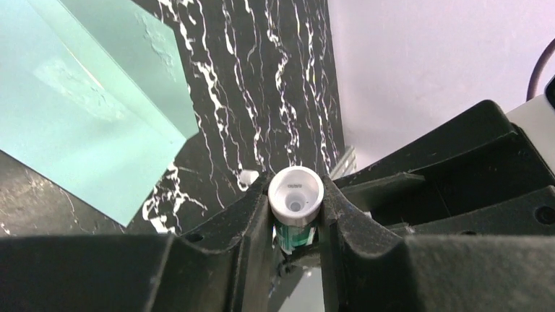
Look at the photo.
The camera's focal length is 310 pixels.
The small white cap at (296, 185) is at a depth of 0.119 metres.
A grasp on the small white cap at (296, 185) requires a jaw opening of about 0.020 metres.
